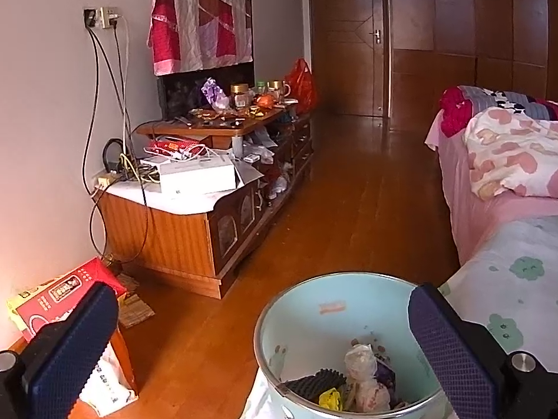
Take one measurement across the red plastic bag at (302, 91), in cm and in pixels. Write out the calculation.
Physical size ≈ 30.6 cm
Endpoints: (294, 64), (308, 111)
Apparent size = √((308 - 294)² + (111 - 64)²) = 49 px
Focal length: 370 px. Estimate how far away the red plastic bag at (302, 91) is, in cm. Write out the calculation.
Distance = focal length × physical size / apparent size = 370 × 30.6 / 49 = 231.1 cm
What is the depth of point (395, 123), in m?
3.471
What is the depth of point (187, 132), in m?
1.421
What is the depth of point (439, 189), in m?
2.131
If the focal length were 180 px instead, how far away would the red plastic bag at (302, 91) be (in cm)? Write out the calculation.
Distance = focal length × physical size / apparent size = 180 × 30.6 / 49 = 112.4 cm
